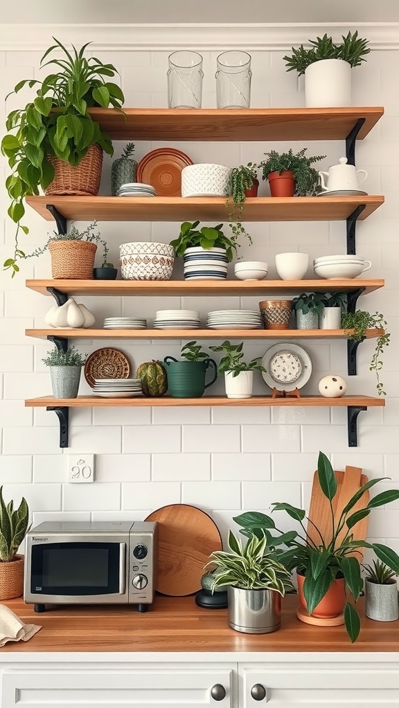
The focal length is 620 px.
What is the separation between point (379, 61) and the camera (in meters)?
2.28

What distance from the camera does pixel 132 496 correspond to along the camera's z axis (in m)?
2.22

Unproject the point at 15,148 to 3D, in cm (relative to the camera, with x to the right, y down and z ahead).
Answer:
(-60, -67, 201)

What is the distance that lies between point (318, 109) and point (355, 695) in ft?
5.82

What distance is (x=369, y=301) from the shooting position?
225 cm

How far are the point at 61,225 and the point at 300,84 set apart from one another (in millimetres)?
1023

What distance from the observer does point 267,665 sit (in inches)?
66.2

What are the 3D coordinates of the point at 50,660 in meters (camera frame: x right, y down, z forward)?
(-0.40, 0.83, 1.66)

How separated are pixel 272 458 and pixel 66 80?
1484 millimetres

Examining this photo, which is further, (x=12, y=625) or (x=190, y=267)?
(x=190, y=267)

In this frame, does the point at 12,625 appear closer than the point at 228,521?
Yes

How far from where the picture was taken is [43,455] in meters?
2.24

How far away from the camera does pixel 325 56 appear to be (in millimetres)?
2141

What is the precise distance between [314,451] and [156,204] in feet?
3.38

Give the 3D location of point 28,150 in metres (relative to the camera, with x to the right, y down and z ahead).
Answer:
(-0.54, -0.64, 1.96)

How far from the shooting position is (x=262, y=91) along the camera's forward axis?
229cm

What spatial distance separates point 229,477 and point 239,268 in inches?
29.5

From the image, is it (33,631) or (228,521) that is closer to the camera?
(33,631)

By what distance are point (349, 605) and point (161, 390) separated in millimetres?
878

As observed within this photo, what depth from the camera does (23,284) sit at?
7.43ft

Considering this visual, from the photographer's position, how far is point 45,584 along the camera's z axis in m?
1.92
